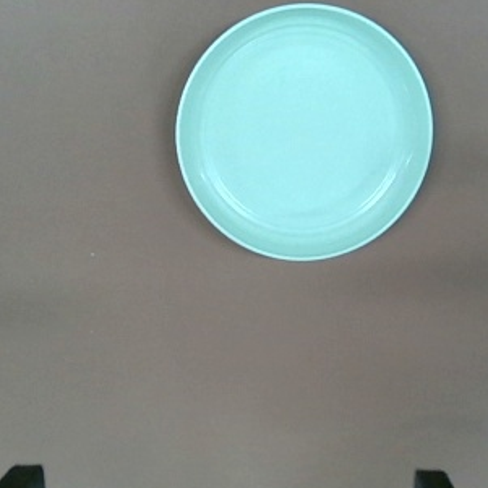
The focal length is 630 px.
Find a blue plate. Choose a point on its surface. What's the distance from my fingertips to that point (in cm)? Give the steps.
Where the fingertips would meet: at (235, 483), depth: about 16.4 cm
Blue plate: at (302, 130), depth: about 50.2 cm
Forward = object depth - fingertip depth = 50.2 - 16.4 = 33.8 cm
Right of the fingertips: about 3.1 cm
Down from the fingertips: about -16.0 cm
Straight-line distance = sqrt(forward^2 + right^2 + down^2) = sqrt(33.8^2 + 3.1^2 + (-16.0)^2) = 37.5 cm
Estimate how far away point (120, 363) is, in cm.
57.7
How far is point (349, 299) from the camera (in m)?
0.558
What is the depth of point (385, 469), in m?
0.622
